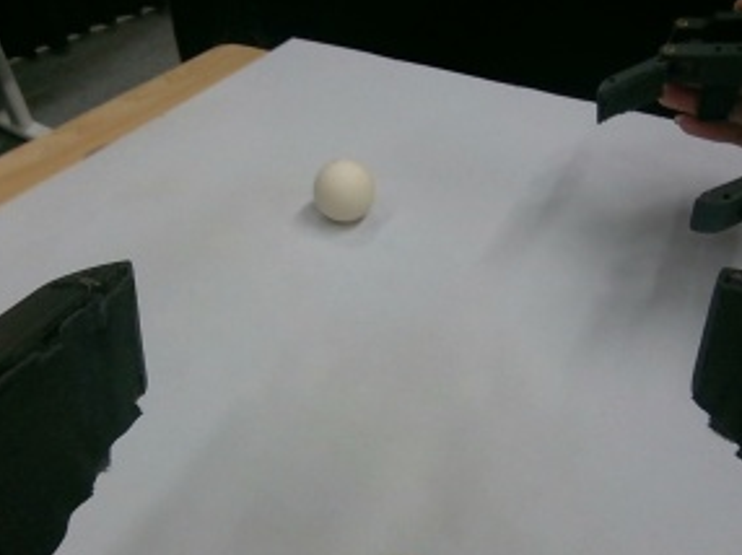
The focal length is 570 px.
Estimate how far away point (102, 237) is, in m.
0.363
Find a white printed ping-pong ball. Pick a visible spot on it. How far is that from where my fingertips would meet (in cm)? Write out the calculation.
Where the fingertips would meet: pixel (414, 302), depth: about 11.4 cm
White printed ping-pong ball: pixel (341, 188), depth: about 35.1 cm
Ahead = object depth - fingertip depth = 35.1 - 11.4 = 23.7 cm
Right of the fingertips: about -2.5 cm
Down from the fingertips: about -5.5 cm
Total distance = sqrt(ahead^2 + right^2 + down^2) = sqrt(23.7^2 + (-2.5)^2 + (-5.5)^2) = 24.5 cm
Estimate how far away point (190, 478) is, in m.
0.243
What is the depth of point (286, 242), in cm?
36.0
